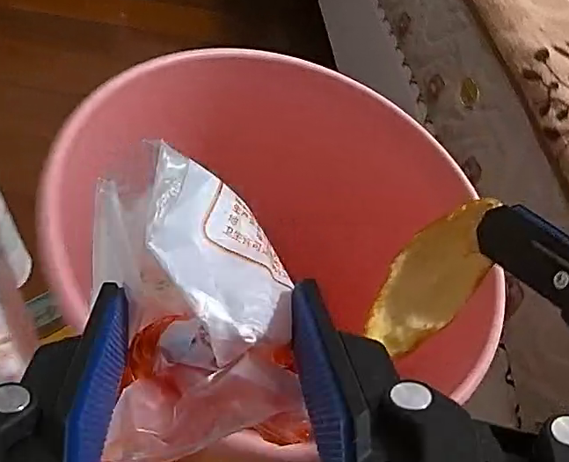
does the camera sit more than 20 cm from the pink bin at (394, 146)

Yes.

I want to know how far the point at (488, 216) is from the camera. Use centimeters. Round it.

The distance from the camera to the point at (488, 216) is 18 cm.

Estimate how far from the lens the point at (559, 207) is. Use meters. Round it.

The distance from the camera to the point at (559, 207) is 0.47 m.

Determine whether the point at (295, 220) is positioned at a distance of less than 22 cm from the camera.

No.

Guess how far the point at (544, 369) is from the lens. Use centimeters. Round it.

Looking through the camera, the point at (544, 369) is about 47 cm away.

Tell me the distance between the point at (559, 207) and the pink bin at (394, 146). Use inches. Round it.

The distance of the point at (559, 207) from the pink bin at (394, 146) is about 10 in.

